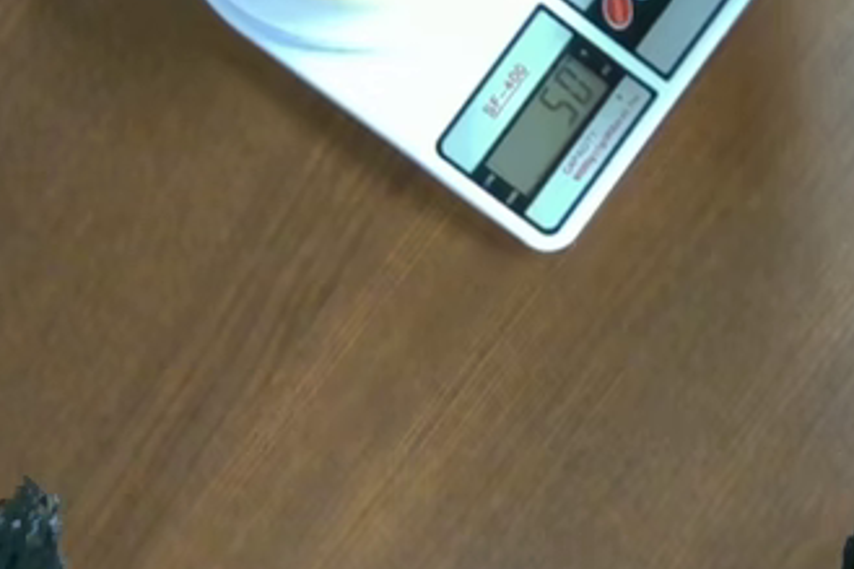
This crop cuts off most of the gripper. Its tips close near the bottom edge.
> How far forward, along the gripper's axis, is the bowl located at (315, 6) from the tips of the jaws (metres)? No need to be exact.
0.21
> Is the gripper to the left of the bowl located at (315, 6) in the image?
no
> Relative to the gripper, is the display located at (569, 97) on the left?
no
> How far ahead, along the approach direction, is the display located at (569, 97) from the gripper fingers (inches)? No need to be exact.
9
